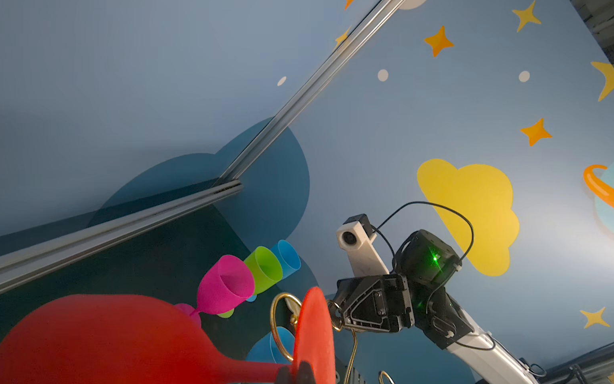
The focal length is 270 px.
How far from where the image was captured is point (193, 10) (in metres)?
0.27

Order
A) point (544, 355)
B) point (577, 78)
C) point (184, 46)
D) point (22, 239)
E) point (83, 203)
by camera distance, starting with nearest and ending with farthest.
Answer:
1. point (184, 46)
2. point (22, 239)
3. point (83, 203)
4. point (577, 78)
5. point (544, 355)

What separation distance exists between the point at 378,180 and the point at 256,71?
439 mm

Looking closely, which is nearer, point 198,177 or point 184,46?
point 184,46

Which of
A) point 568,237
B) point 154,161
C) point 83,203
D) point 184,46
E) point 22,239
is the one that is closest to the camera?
point 184,46

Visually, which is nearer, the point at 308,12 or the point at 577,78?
the point at 308,12

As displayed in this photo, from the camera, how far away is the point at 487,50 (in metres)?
0.65

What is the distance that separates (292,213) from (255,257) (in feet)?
1.00

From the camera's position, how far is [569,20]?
61.6cm

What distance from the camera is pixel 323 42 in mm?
589

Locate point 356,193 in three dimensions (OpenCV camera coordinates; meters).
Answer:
(0.138, 0.011, 0.778)

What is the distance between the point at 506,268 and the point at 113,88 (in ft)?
3.00

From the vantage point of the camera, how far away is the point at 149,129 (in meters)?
0.37

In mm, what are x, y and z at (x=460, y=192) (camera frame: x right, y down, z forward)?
(397, 6, 723)

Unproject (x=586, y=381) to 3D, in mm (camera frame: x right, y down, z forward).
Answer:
(711, 451, 681)

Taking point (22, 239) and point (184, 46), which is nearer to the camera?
point (184, 46)

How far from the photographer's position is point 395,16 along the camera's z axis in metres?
0.67

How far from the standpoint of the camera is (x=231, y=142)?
667 millimetres

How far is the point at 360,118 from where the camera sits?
0.73 m

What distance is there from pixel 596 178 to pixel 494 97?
0.947 feet

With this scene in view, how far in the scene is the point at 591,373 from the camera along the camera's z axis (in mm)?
720

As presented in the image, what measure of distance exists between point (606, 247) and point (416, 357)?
0.55 m

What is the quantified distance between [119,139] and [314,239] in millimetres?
599
